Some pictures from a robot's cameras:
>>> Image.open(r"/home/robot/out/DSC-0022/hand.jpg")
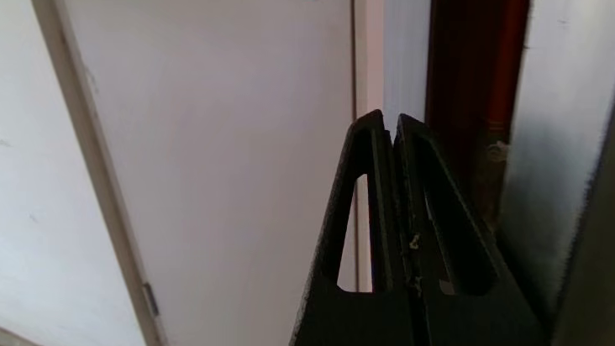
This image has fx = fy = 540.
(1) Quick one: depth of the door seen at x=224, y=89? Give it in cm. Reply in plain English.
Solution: 84.5 centimetres, roughly.
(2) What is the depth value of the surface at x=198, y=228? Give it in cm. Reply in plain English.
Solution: The camera is 106.7 centimetres from the surface at x=198, y=228.
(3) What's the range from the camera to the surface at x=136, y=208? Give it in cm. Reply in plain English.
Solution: Somewhere near 112.3 centimetres.
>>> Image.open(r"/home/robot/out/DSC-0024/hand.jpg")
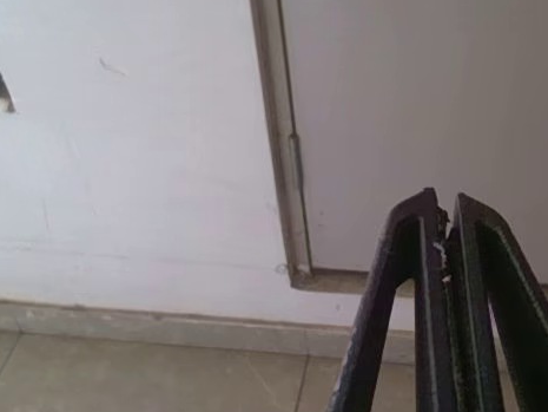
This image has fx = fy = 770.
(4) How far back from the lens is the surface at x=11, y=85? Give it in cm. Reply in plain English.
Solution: It's about 123.0 centimetres away.
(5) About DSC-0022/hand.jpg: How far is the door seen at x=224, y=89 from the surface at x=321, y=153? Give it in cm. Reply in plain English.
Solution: My estimate is 17.8 centimetres.
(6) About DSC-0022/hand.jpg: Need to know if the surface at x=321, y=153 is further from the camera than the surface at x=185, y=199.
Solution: no
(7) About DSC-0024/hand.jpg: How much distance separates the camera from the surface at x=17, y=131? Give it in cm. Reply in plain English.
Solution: That's 129.0 centimetres.
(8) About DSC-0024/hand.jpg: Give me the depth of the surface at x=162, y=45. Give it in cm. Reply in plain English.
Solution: Roughly 112.4 centimetres.
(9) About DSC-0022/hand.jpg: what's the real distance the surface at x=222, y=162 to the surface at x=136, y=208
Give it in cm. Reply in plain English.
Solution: Close to 28.7 centimetres.
